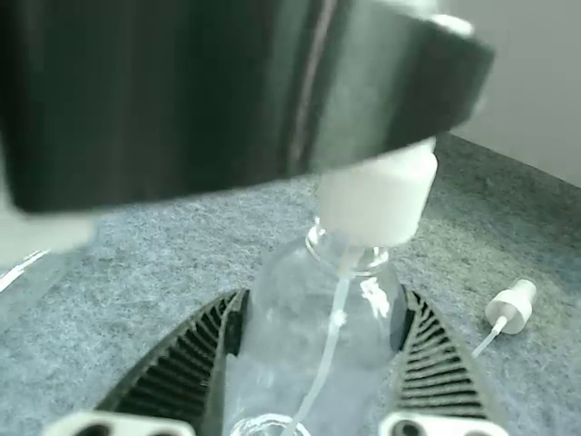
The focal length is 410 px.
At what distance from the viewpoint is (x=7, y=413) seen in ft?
0.598

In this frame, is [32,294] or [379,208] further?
[32,294]

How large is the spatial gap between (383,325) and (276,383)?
37 mm

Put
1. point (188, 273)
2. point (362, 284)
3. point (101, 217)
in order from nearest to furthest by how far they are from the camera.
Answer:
point (362, 284)
point (188, 273)
point (101, 217)

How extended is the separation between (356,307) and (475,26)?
0.396m

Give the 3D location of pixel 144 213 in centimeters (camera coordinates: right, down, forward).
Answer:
(-11.2, -0.4, 29.5)

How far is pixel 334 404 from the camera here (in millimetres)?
122

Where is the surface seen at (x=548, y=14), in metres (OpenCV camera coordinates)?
(0.222, -0.182, 0.365)

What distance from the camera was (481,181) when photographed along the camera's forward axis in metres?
0.392

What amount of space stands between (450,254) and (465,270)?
0.016 metres

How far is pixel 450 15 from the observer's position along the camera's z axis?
414 millimetres

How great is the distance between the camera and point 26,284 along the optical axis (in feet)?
0.772

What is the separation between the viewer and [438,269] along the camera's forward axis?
29.2cm

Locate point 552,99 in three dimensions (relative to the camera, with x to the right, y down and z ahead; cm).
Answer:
(23.9, -11.3, 39.0)

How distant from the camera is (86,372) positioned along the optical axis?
0.202m

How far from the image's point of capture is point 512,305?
247 millimetres

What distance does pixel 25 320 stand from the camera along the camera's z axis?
0.717 ft

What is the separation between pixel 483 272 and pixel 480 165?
15.8 centimetres

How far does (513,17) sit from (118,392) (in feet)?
1.446

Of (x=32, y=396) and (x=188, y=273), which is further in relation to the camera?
(x=188, y=273)

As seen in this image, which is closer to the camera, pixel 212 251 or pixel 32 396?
pixel 32 396

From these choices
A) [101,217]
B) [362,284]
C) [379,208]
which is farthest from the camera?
[101,217]
